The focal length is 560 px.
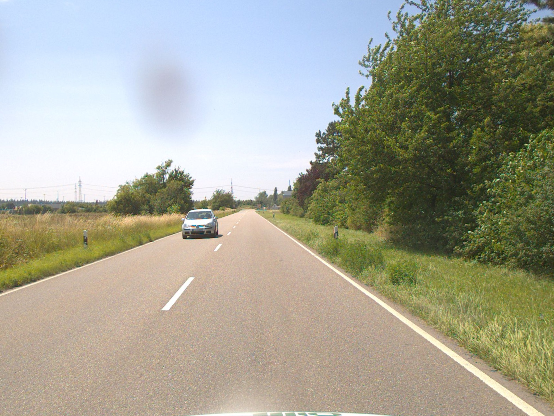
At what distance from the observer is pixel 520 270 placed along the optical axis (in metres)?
14.1

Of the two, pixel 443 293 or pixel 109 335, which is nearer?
pixel 109 335

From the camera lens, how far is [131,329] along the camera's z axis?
708 cm

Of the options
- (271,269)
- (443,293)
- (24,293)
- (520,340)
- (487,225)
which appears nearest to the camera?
(520,340)

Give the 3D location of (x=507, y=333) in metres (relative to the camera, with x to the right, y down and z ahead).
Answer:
(2.52, 1.31, 6.17)

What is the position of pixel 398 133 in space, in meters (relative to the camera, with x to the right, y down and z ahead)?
(4.53, -2.67, 21.02)

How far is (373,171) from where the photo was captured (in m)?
21.0

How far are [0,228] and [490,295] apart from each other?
1374cm

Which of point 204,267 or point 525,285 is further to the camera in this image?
point 204,267

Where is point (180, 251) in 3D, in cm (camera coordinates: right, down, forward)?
(-359, 152, 2069)

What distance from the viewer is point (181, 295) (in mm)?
9847

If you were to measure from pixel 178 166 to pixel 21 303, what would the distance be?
59.2 metres

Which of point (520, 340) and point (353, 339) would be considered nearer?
point (520, 340)

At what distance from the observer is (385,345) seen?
255 inches

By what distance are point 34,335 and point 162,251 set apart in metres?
14.3

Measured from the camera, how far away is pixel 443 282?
34.6 ft

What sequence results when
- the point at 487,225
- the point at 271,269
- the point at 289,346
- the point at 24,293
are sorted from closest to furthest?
the point at 289,346 < the point at 24,293 < the point at 271,269 < the point at 487,225

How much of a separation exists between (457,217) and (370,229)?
19.5 m

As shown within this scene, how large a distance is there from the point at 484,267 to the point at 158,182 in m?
55.9

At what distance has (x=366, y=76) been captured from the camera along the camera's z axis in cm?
2483

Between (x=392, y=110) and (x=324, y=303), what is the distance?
48.3 feet

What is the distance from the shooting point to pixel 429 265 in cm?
1482

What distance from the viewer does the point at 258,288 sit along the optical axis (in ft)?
35.4
